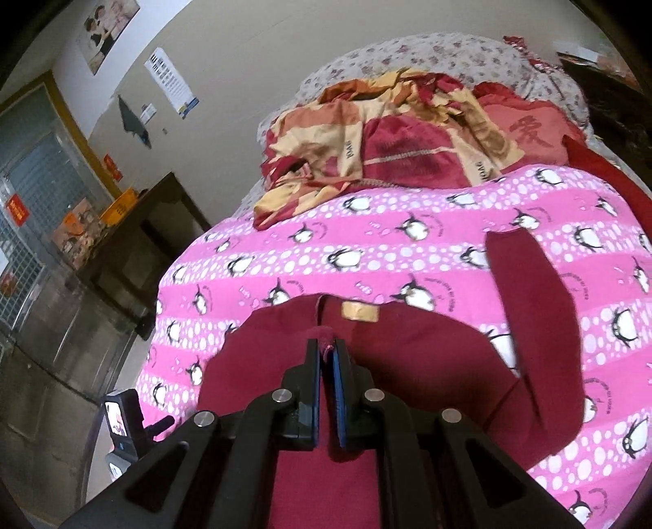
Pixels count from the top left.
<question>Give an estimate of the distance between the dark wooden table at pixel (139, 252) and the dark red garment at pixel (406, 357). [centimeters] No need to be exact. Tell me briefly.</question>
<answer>Roughly 254 centimetres.</answer>
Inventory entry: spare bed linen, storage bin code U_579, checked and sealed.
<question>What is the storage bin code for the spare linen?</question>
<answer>U_579</answer>
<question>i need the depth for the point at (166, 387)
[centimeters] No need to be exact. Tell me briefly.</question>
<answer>Close to 39 centimetres.</answer>
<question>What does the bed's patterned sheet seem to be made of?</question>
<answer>Woven fabric</answer>
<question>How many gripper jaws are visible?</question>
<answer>Two gripper jaws are visible.</answer>
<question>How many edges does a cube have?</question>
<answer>Twelve edges</answer>
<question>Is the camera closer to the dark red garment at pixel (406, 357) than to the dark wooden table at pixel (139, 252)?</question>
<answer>yes</answer>
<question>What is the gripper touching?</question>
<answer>The gripper's closed jaws appear to be touching a maroon long-sleeved garment.</answer>
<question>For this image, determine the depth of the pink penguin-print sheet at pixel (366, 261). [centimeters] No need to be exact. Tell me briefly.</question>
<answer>Looks like 34 centimetres.</answer>
